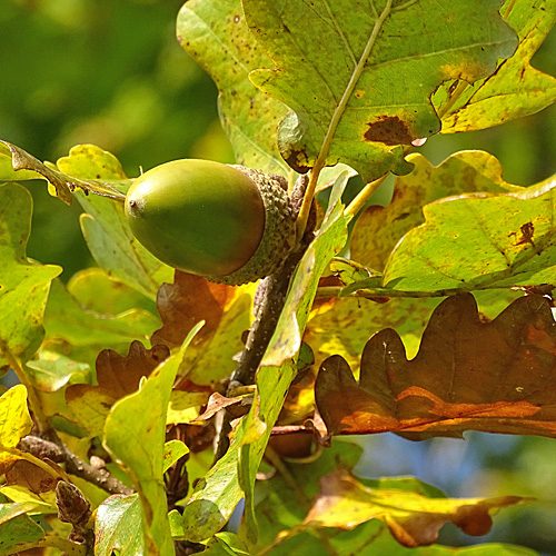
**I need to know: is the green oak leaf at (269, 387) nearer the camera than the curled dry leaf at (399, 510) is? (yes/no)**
Yes.

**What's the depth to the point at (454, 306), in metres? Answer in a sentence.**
The depth of the point at (454, 306) is 0.211 m.

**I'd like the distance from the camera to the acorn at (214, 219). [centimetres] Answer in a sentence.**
The distance between the lens and the acorn at (214, 219) is 20.5 cm.

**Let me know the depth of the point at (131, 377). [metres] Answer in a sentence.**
The camera sees the point at (131, 377) at a depth of 0.236 m.

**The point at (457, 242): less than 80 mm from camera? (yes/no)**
No.

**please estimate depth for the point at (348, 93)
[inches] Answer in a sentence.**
The camera sees the point at (348, 93) at a depth of 8.0 in.

